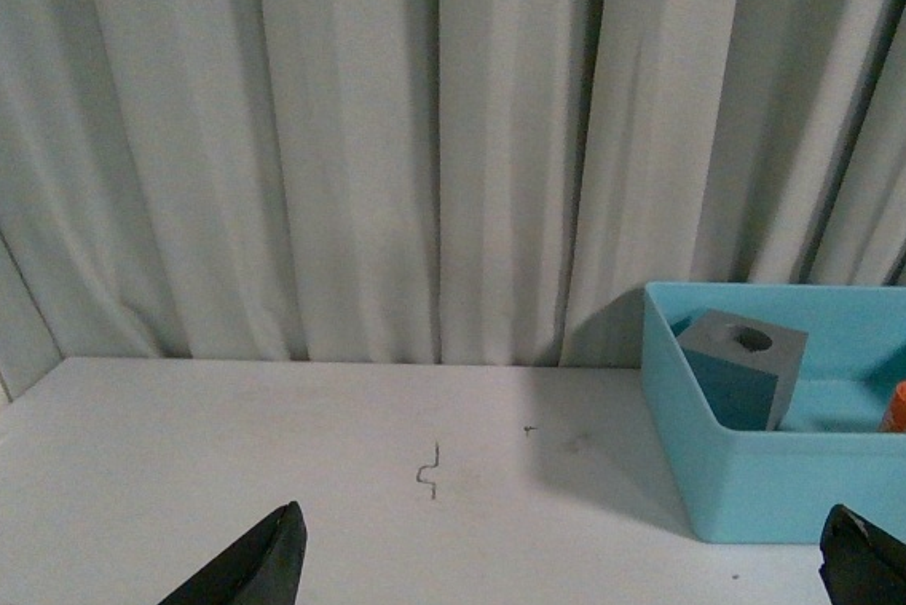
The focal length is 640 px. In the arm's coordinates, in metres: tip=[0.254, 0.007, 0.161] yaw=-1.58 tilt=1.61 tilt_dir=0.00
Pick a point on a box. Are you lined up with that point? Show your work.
Box: at (756, 487)
Spot straight below the gripper: below the picture
Error right in the picture ≈ 0.171 m
Error up in the picture ≈ 0.254 m
Picture right, in the arm's axes = (cos(yaw), sin(yaw)) = (cos(-1.58), sin(-1.58)) = (-0.009, -1.000)
Picture up, in the arm's axes = (-sin(yaw), cos(yaw)) = (1.000, -0.009)
Move = error right × picture right + error up × picture up = 0.171 × (-0.009, -1.000) + 0.254 × (1.000, -0.009) = (0.252, -0.173) m
Target = tip + move = (0.254, 0.007) + (0.252, -0.173) = (0.506, -0.166) m
Length of the move = √(0.252² + (-0.173)²) = 0.306 m
Lined up (within 0.02 m)? 0.306 ≥ 0.02, so no
